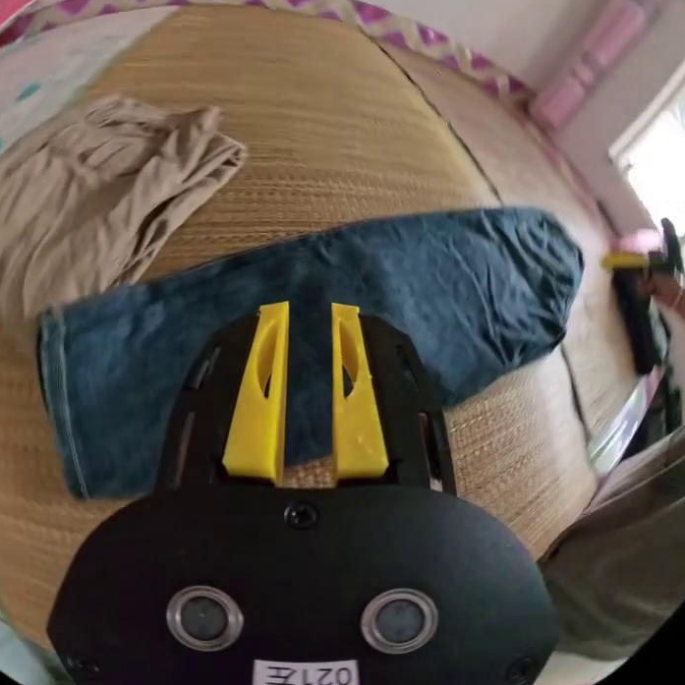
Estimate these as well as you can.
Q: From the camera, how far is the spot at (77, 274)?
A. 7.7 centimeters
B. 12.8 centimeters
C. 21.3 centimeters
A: C
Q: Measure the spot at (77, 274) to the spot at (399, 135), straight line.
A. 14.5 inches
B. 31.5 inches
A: B
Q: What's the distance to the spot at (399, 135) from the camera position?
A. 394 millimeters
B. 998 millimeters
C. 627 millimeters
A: C
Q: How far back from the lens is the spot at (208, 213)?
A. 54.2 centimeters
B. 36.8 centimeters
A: B
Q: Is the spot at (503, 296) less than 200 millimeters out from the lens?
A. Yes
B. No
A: B
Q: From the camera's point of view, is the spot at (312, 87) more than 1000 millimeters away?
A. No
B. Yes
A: A
